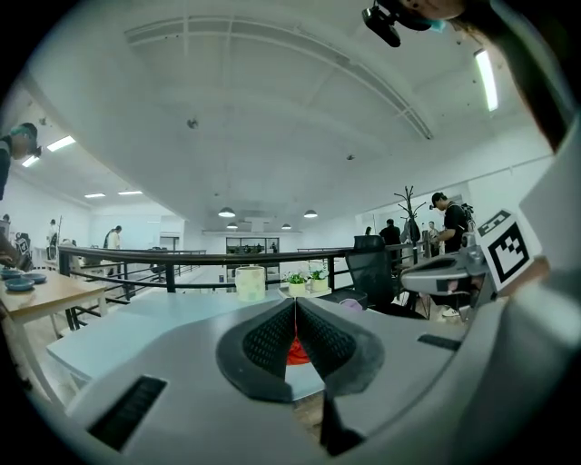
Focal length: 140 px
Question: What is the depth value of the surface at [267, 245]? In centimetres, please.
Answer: 649.5 centimetres

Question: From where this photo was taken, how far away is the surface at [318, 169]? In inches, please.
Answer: 153.7 inches

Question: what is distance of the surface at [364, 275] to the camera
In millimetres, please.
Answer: 1159 millimetres

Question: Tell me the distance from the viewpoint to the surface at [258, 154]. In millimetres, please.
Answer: 3189 millimetres

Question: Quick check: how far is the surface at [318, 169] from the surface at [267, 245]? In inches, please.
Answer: 163.7 inches

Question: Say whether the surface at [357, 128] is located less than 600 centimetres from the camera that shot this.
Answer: yes

